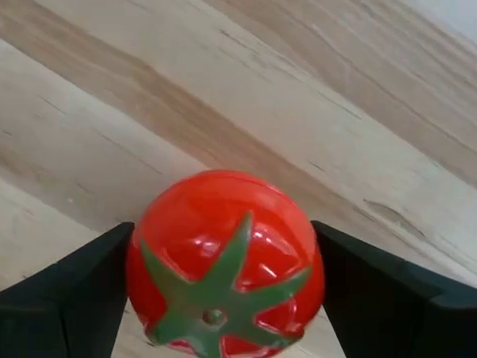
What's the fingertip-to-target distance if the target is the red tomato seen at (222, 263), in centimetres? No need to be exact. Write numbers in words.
three centimetres
